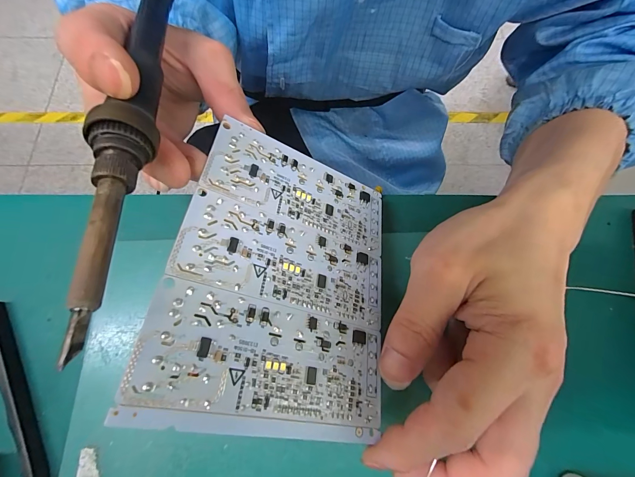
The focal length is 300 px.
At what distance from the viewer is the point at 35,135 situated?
1.07 m

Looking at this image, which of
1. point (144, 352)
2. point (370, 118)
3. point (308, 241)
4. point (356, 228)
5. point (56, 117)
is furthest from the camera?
point (56, 117)

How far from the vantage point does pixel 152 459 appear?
157mm

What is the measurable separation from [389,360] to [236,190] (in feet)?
0.35

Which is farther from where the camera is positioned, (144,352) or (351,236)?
(351,236)

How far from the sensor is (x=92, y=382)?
16.8cm

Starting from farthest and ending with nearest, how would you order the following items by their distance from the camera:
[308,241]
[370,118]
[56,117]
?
[56,117]
[370,118]
[308,241]

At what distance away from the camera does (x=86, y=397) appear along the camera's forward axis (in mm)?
165

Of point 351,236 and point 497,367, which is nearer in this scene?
point 497,367

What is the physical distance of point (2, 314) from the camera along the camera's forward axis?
0.18m

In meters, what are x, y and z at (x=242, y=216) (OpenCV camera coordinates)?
(-0.034, -0.010, 0.137)

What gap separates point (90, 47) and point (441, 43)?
24.5 centimetres

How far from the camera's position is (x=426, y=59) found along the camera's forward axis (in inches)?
10.08

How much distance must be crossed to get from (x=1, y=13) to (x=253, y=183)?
198.8cm

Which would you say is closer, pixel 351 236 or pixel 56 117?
pixel 351 236

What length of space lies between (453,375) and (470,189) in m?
1.06

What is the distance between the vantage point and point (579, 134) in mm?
166

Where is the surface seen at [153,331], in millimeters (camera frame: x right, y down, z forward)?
(-56, 32, 102)

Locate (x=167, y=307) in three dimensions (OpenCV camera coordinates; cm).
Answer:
(-5.4, 2.5, 10.7)

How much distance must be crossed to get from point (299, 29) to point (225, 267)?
187 millimetres

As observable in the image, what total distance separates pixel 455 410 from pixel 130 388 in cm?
11.1

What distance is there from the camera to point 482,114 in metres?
1.10

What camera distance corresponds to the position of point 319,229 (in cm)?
15.8
